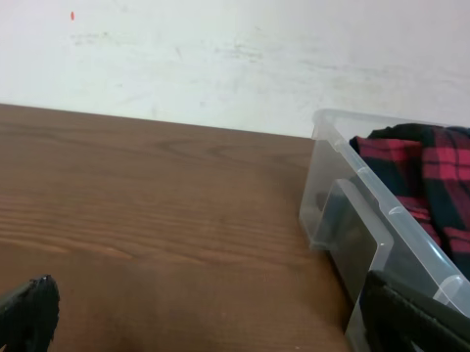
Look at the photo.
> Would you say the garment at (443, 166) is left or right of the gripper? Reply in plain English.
Right, as far as I can tell.
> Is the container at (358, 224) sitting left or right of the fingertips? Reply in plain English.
Confirmed: right.
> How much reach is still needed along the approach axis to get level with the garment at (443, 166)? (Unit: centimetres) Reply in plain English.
17 centimetres.
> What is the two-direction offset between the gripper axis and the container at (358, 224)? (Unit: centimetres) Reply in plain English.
The gripper should go 13 centimetres right and 8 centimetres down.
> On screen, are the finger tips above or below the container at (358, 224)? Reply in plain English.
The finger tips appear below the container at (358, 224) in the picture.
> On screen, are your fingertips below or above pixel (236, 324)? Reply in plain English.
The fingertips appear above pixel (236, 324) in the photo.
